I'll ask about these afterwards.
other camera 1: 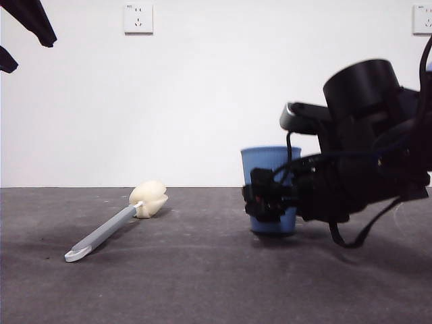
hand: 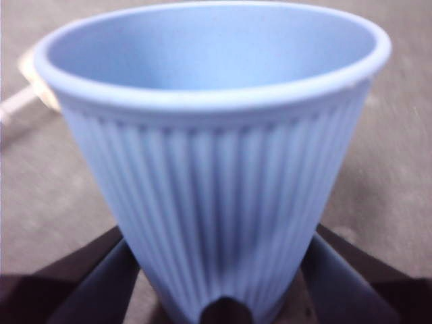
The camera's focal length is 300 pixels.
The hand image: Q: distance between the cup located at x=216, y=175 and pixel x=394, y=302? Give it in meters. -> about 0.052 metres
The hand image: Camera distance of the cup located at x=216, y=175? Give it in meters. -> about 0.055 metres
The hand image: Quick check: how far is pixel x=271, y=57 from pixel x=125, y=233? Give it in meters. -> about 0.070 metres
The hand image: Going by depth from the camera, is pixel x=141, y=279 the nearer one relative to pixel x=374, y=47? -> no
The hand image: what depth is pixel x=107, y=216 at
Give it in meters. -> about 0.172 metres
